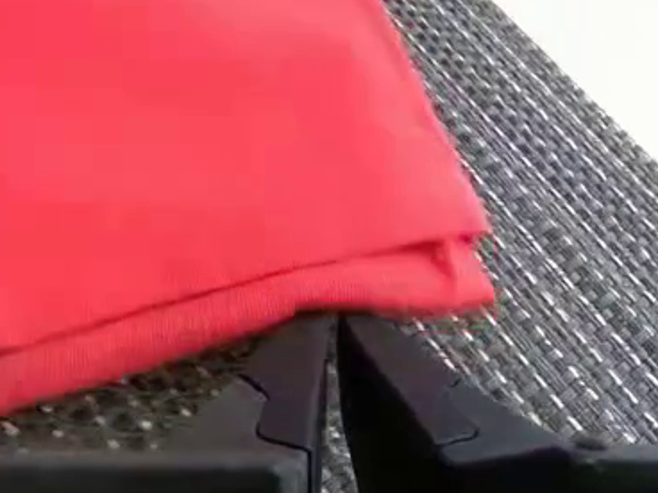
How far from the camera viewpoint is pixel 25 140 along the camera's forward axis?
4.83 inches

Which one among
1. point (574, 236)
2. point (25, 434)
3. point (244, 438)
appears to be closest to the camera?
point (244, 438)

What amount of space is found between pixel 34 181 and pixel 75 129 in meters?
0.015

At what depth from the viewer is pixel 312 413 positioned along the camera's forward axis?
0.219 ft

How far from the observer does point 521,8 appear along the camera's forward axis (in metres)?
0.183

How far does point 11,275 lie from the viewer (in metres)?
0.111

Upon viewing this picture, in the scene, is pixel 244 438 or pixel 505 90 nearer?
pixel 244 438

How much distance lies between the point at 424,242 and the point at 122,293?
6.4 cm

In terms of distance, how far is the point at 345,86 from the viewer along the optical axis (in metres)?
0.140

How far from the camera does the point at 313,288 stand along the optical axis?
0.117 meters

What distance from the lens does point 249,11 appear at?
0.145 meters

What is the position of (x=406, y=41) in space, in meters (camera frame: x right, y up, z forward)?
(0.022, 0.058, 0.166)

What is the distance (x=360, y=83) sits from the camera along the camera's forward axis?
0.142 meters

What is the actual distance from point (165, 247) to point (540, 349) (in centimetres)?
8.6

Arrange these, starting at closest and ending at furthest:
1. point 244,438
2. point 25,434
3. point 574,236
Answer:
point 244,438 → point 25,434 → point 574,236

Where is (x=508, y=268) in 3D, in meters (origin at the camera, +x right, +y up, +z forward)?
(0.043, -0.005, 0.141)

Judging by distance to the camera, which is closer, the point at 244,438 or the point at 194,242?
the point at 244,438

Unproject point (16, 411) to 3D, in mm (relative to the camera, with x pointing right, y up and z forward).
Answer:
(-63, -33, 113)

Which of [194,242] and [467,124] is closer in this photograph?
[194,242]

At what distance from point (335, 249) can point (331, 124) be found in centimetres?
3.2

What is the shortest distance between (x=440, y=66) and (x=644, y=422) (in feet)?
0.335

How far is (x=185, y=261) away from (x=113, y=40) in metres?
0.061

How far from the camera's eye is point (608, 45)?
7.11 inches
